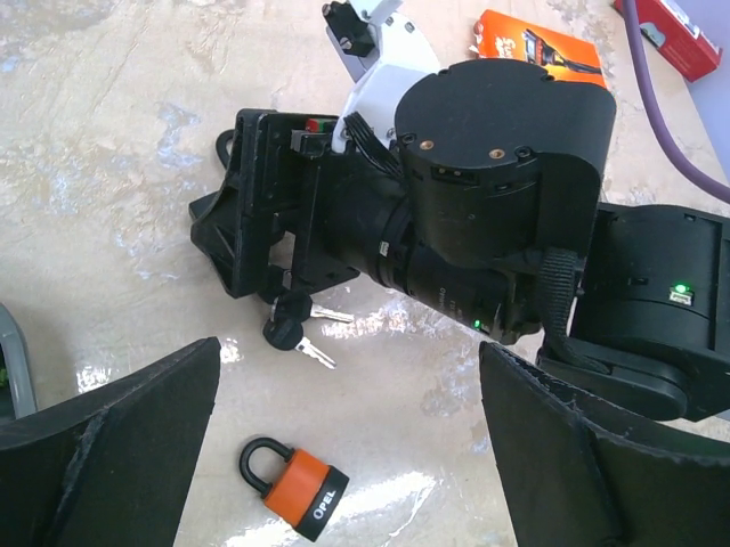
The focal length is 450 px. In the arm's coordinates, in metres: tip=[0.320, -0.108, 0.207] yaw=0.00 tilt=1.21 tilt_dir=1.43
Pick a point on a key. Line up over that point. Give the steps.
Key: at (285, 335)
Where the gripper would land: (261, 395)
Error right in the picture ≈ 0.013 m
Error up in the picture ≈ 0.043 m
Picture right, in the arm's axes = (cos(yaw), sin(yaw)) = (cos(0.00), sin(0.00)) = (1.000, 0.000)
Picture up, in the arm's axes = (-sin(yaw), cos(yaw)) = (0.000, 1.000)
Move = error right × picture right + error up × picture up = 0.013 × (1.000, 0.000) + 0.043 × (0.000, 1.000) = (0.013, 0.043) m
New position = tip + move = (0.320, -0.108) + (0.013, 0.043) = (0.333, -0.065) m
Distance to move = √(0.013² + 0.043²) = 0.045 m
Lined up before moving (within 0.02 m)? 0.045 ≥ 0.02, so no
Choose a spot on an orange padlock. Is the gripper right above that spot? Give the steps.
Orange padlock: at (305, 496)
Where the gripper would land: (261, 395)
Error right in the picture ≈ 0.031 m
Error up in the picture ≈ -0.065 m
Picture right, in the arm's axes = (cos(yaw), sin(yaw)) = (cos(0.00), sin(0.00)) = (1.000, 0.000)
Picture up, in the arm's axes = (-sin(yaw), cos(yaw)) = (0.000, 1.000)
Move = error right × picture right + error up × picture up = 0.031 × (1.000, 0.000) + (-0.065) × (0.000, 1.000) = (0.031, -0.065) m
New position = tip + move = (0.320, -0.108) + (0.031, -0.065) = (0.351, -0.173) m
Distance to move = √(0.031² + (-0.065)²) = 0.072 m
Lined up (within 0.02 m)? 0.072 ≥ 0.02, so no
